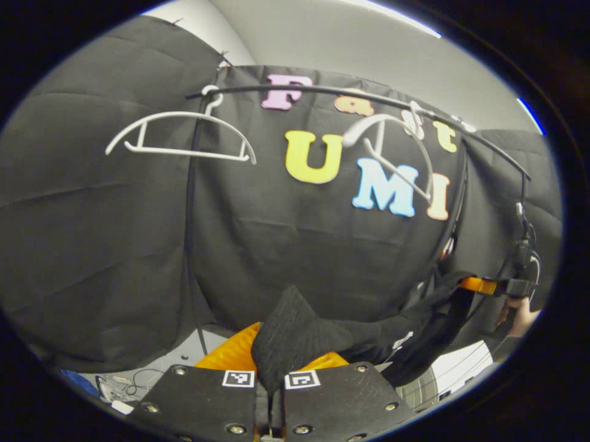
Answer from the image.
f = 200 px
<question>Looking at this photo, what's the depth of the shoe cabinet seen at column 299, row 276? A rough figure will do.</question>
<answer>I can't see the shoe cabinet here.</answer>
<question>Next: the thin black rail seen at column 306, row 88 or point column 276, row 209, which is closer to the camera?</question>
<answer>the thin black rail seen at column 306, row 88</answer>
